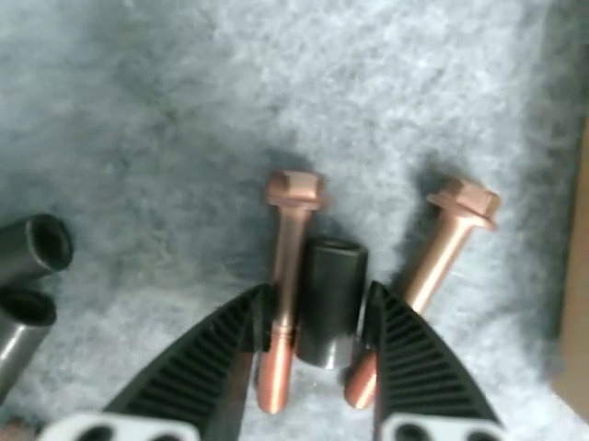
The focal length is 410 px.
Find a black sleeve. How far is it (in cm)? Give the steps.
Pixel: (331, 298)
Endpoints: (325, 368), (337, 239)
Apparent span = sqrt((337 - 325)**2 + (368 - 239)**2) = 130 px
Real span ~ 3.5 cm
Distance from the camera = focal length * real span / apparent span = 410 * 3.5 / 130 = 11.0 cm
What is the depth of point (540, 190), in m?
0.119
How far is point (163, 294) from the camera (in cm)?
12.4
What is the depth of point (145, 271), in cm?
12.4
